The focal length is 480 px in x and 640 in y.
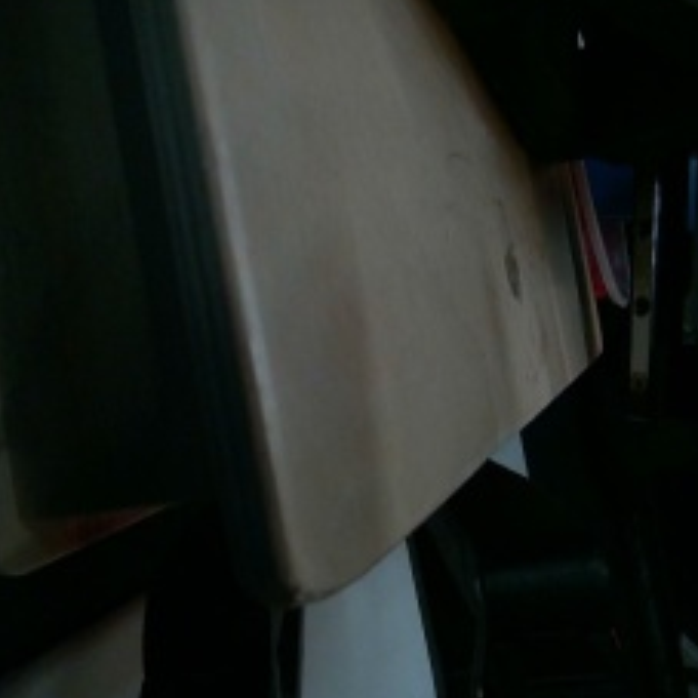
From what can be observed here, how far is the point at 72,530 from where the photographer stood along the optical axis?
112 millimetres

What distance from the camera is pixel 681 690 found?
0.56 m

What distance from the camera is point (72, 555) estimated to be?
115mm

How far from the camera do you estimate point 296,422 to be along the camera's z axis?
0.05 metres

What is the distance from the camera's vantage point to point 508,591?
7.2 cm

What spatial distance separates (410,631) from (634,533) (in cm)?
40.9

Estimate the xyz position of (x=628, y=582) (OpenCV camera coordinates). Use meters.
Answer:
(0.283, 0.178, 0.482)

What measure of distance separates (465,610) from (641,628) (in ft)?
1.67

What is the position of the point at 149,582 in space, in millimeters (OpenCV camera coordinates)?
(-54, 47, 127)

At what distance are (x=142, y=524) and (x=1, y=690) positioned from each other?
0.132ft

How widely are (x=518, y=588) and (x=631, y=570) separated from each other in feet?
1.70

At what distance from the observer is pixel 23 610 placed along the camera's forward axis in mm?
105

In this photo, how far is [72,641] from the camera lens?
4.37 inches

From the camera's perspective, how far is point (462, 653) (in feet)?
0.34

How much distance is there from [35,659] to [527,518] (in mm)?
109

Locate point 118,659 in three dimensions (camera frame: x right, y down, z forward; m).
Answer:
(-0.058, 0.058, 0.117)

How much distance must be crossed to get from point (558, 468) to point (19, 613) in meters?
0.37

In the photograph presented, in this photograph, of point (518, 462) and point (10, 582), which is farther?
point (518, 462)

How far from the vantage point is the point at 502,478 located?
0.10 metres
